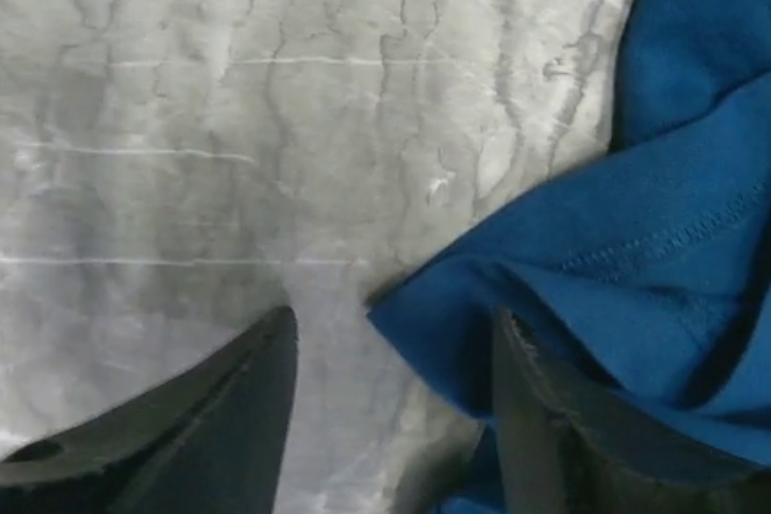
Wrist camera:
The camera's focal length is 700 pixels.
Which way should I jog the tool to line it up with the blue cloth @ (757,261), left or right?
Right
